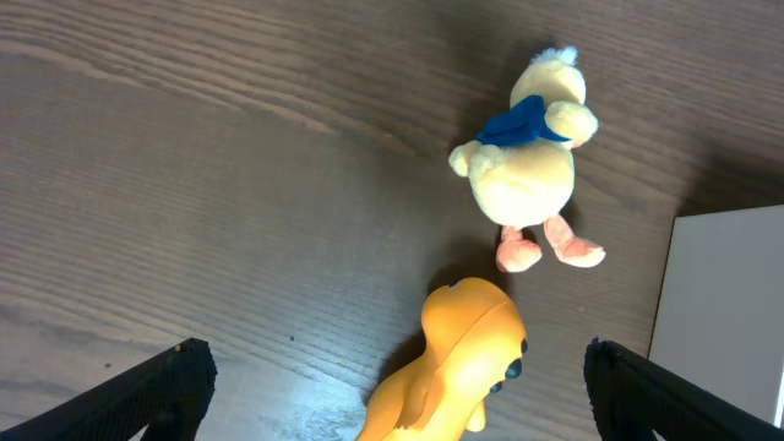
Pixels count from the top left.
Prompt: How much reach is still needed along the approach axis to get level with the soft toy located at (516, 163)?
Response: Roughly 16.2 centimetres.

Prompt: Quick one: lateral offset from the jaws to the soft toy located at (516, 163)?
Response: Best guess: 7.4 centimetres to the right.

